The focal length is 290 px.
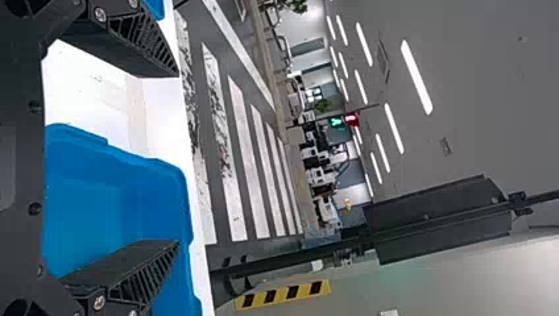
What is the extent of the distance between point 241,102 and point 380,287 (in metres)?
3.11

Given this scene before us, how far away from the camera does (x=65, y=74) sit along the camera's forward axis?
391 millimetres

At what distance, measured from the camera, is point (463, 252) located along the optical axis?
216.3 cm

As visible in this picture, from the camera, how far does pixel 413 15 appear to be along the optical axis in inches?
159.35

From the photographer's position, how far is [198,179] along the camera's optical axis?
231.0 cm

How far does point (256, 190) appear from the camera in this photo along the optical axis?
3806mm

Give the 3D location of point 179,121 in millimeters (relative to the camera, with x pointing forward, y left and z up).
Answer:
(673, 245, 82)

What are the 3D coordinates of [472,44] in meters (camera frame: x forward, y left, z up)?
(2.874, -1.911, 1.143)

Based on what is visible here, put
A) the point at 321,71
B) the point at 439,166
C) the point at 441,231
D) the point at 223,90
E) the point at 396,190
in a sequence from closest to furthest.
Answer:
the point at 441,231 < the point at 223,90 < the point at 439,166 < the point at 396,190 < the point at 321,71

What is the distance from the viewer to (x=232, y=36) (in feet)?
16.20

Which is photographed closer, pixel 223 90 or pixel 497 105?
pixel 497 105

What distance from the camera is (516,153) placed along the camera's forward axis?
8.725 feet

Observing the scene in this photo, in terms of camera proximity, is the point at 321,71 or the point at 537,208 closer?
the point at 537,208

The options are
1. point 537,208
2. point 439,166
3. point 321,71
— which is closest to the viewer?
point 537,208

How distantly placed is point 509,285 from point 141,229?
8.086 feet

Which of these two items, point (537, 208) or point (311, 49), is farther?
point (311, 49)

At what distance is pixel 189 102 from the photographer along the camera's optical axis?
252.7 centimetres

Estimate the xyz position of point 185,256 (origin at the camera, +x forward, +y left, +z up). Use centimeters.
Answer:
(42.9, 14.8, -15.0)

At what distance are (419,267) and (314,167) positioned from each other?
7544mm

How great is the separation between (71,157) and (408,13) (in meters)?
4.93

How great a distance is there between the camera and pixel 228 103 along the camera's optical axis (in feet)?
11.93

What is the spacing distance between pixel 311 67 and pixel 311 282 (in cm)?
778.6

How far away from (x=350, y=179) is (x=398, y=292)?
8751mm
